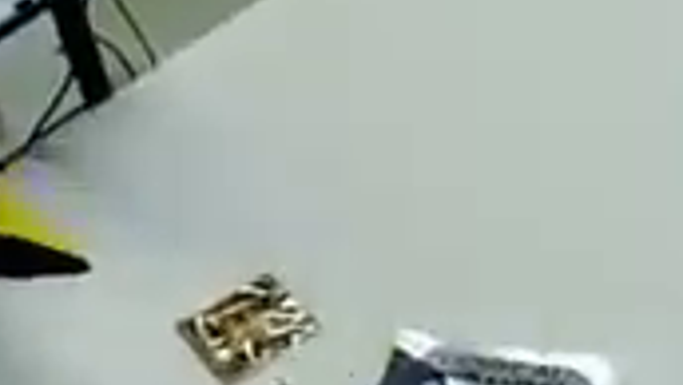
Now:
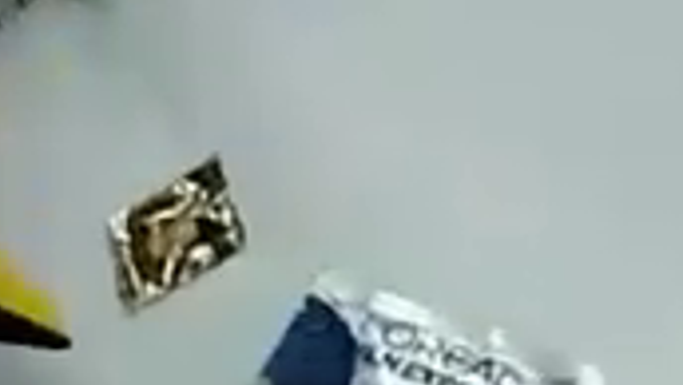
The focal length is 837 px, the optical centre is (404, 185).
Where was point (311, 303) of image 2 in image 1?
[399, 355]
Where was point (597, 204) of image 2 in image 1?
[584, 269]
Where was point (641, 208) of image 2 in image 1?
[614, 267]
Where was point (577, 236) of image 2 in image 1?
[577, 288]
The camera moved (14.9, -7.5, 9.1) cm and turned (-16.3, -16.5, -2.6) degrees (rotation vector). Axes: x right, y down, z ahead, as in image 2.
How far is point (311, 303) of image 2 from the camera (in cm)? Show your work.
Match in image 1: (399, 355)
Lens distortion: small
Corrected for the turn = (399, 355) rotated by (16.3, 16.5, 2.6) degrees = (644, 120)
Parallax in x = 644 - 311 = 333 px
Pixels from centre = 644 - 404 = 240 px
Depth = (focal length · move right - pixels from centre · move ahead) / parallax = (837 · 14.9 - 240 · 9.1) / 333 = (12471.3 - 2184) / 333 = 10287.3 / 333 = 30.9 cm
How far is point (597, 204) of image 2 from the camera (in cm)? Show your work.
Match in image 1: (584, 269)
Lens distortion: small
Corrected for the turn = (584, 269) rotated by (16.3, 16.5, 2.6) degrees = (867, 38)
Parallax in x = 867 - 597 = 270 px
Pixels from centre = 867 - 404 = 463 px
Depth = (focal length · move right - pixels from centre · move ahead) / parallax = (837 · 14.9 - 463 · 9.1) / 270 = (12471.3 - 4213.3) / 270 = 8258 / 270 = 30.6 cm
